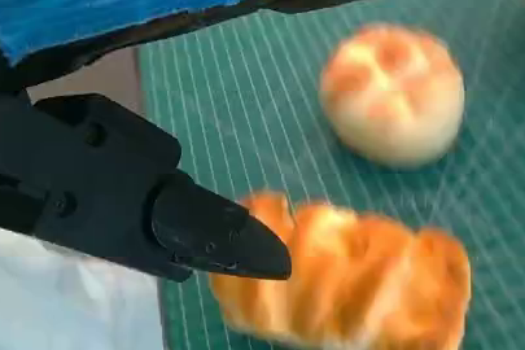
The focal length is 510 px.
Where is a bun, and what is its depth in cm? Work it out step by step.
Pixel: (392, 93)
Edge pixels: (321, 82), (465, 109)
Span in pixels = sqrt((465 - 321)**2 + (109 - 82)**2) = 147 px
True span ~ 7.5 cm
Depth = focal length * true span / span in pixels = 510 * 7.5 / 147 = 26.0 cm
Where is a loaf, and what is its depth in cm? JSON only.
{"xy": [350, 281], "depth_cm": 18.6}
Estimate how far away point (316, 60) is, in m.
0.336
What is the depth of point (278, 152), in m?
0.295
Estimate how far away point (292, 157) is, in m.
0.291
